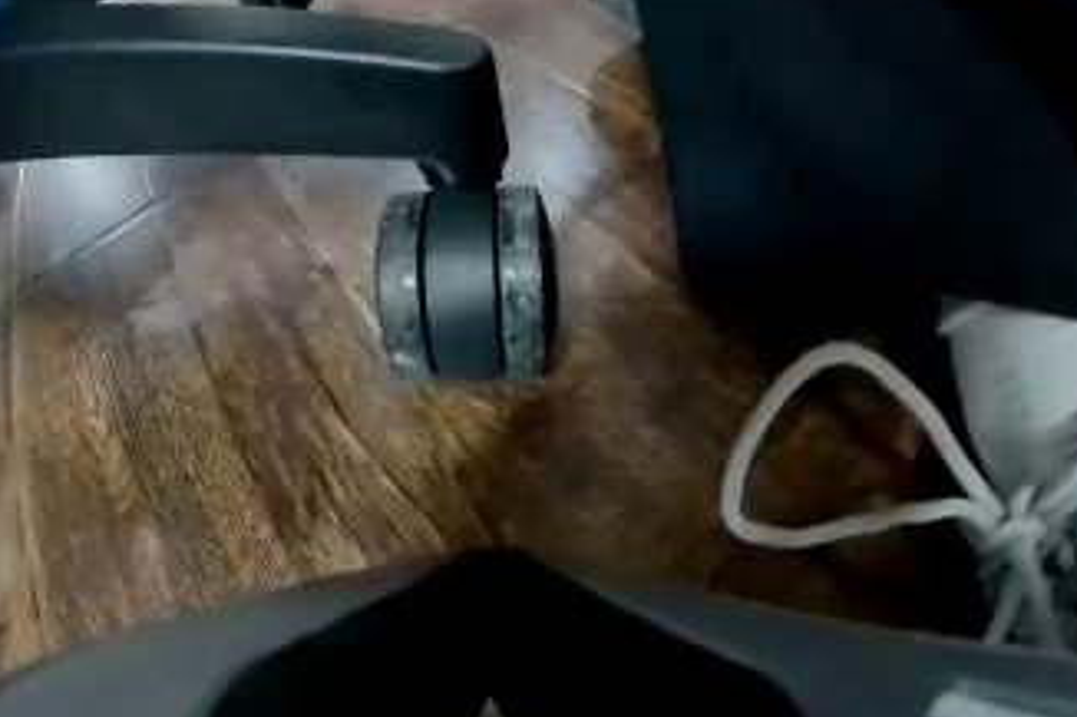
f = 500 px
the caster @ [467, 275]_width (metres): 0.045
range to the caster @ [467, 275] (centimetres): 12.6
